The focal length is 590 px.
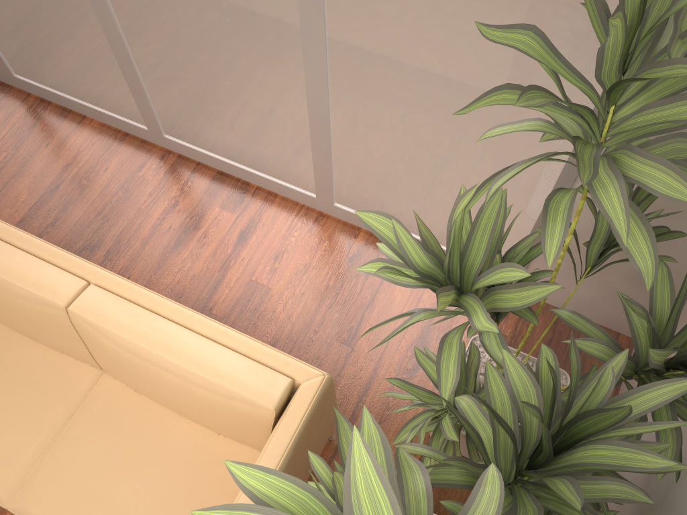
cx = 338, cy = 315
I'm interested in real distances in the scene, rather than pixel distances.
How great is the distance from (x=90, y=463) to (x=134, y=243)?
1274 millimetres

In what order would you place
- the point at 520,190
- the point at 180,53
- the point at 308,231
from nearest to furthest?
1. the point at 520,190
2. the point at 180,53
3. the point at 308,231

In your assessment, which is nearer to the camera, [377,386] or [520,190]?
[520,190]

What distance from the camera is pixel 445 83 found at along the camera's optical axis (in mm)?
1995

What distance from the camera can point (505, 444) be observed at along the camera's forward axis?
1491 millimetres

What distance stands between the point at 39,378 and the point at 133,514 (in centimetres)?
68

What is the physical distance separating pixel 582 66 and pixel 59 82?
2.73 m

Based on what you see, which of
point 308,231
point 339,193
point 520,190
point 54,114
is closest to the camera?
point 520,190

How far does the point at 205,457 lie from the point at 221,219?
1.38 m

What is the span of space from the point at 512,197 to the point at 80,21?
2047 mm

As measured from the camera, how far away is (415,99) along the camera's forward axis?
212cm

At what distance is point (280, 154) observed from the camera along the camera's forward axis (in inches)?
111

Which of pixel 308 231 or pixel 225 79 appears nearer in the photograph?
pixel 225 79

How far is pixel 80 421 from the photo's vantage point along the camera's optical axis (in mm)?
2251

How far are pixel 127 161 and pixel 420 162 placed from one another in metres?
1.74

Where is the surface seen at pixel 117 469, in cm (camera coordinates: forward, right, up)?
(216, -81, -56)

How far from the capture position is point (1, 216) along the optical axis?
3.13 meters

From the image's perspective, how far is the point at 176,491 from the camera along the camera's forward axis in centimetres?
212

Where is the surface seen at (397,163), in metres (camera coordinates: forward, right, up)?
(2.47, 0.24, 0.63)

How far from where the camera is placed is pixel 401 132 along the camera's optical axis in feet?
7.54

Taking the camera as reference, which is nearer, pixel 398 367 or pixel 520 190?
pixel 520 190

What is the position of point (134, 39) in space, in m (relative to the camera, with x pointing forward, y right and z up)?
(2.58, -0.89, 1.20)

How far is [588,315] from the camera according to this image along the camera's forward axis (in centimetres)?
279
